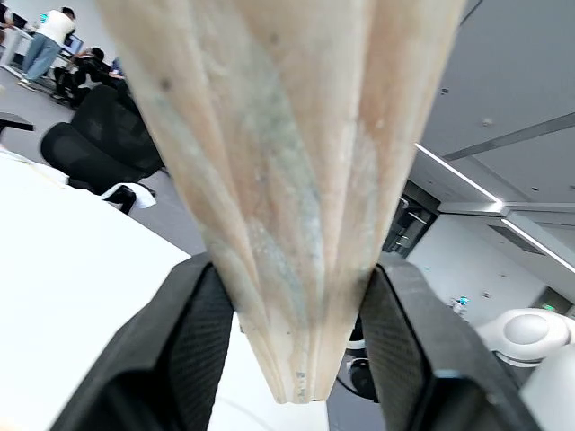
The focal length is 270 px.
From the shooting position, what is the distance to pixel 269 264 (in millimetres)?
68

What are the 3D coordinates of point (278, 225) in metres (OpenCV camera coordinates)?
(-0.003, -0.002, 0.060)

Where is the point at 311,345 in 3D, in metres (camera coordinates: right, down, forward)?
(0.006, 0.037, 0.092)

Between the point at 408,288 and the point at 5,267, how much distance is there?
482 mm

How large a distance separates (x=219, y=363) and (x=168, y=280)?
0.03 meters

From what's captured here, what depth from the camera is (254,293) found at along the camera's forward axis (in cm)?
7.6

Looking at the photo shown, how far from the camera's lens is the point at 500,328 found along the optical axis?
28.5 centimetres

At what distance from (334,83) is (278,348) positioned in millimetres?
83

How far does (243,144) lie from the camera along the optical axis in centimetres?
4.9

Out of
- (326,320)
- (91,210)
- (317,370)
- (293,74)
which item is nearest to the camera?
(293,74)

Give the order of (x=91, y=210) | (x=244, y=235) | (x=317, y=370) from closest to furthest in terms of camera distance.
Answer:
(x=244, y=235) < (x=317, y=370) < (x=91, y=210)

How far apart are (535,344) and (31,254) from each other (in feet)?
2.03

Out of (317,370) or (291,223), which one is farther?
(317,370)

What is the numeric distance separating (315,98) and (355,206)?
0.02 meters

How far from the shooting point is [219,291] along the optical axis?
0.250 ft

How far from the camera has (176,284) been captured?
0.220 ft

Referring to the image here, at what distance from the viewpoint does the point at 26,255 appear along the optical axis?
1.250ft

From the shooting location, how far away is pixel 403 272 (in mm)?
71

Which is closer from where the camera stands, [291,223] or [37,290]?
[291,223]

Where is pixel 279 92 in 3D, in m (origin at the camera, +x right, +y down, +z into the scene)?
(-0.002, -0.022, 0.043)

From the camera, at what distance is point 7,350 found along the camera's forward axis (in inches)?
10.30

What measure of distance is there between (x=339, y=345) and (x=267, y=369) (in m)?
0.04
